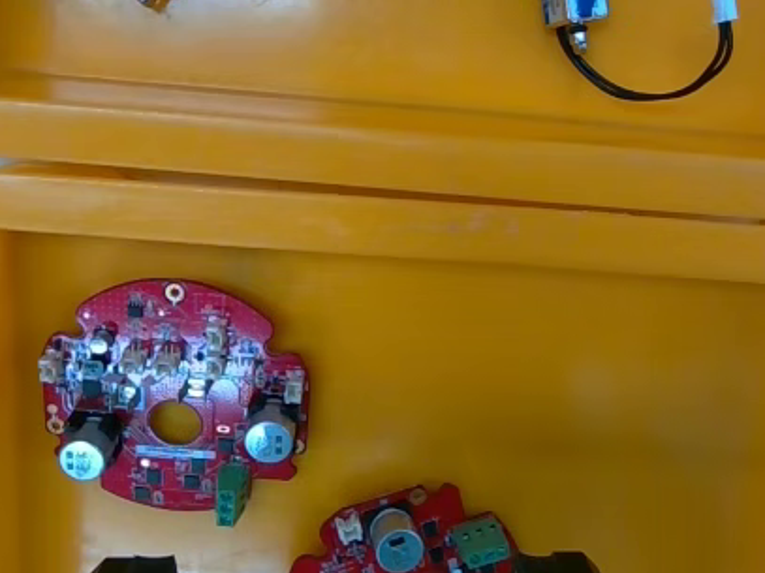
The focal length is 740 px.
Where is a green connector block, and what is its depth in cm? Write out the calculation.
Position in the image: (476, 542)
Edges: (458, 550), (504, 535)
Size in pixels = sqrt((504 - 458)^2 + (550 - 535)^2) = 48 px
Actual size ≈ 1.7 cm
Depth = focal length * actual size / size in pixels = 740 * 1.7 / 48 = 26.2 cm
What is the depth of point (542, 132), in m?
0.209
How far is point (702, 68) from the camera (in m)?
0.240
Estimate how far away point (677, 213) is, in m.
0.185
